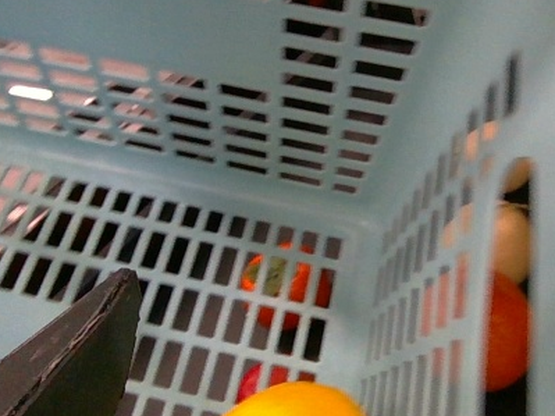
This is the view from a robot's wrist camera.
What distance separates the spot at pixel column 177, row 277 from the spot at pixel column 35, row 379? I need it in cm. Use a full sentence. The real-world distance between the spot at pixel column 177, row 277 and the spot at pixel column 35, row 379 is approximately 24.0 cm.
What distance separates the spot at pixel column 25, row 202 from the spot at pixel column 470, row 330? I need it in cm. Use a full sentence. The real-world distance between the spot at pixel column 25, row 202 and the spot at pixel column 470, row 330 is approximately 26.6 cm.
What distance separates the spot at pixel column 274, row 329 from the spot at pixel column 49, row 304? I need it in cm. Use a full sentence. The real-world distance between the spot at pixel column 274, row 329 and the spot at pixel column 49, row 304 is approximately 12.1 cm.
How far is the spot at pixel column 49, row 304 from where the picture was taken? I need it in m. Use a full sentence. The spot at pixel column 49, row 304 appears at a camera distance of 0.308 m.
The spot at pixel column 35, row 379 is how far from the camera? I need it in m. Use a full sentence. The spot at pixel column 35, row 379 lies at roughly 0.075 m from the camera.
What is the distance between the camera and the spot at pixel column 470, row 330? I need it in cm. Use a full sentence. Seen from the camera, the spot at pixel column 470, row 330 lies at a depth of 17.5 cm.
